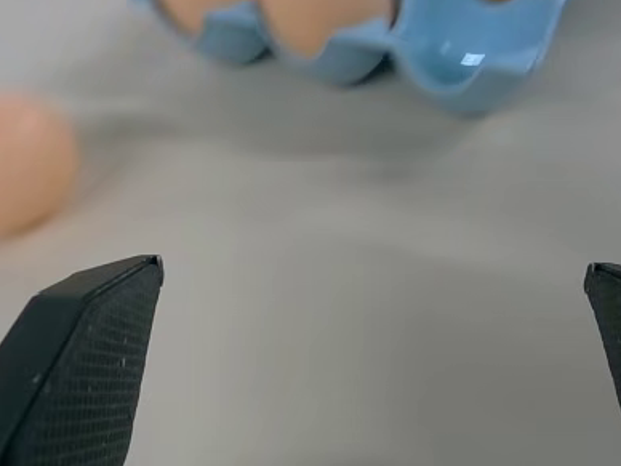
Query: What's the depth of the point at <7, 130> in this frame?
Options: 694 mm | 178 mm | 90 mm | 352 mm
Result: 178 mm
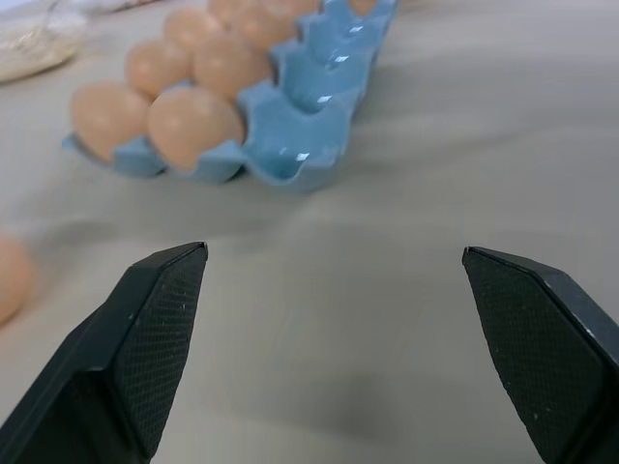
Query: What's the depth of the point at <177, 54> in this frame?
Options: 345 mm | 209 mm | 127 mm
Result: 209 mm
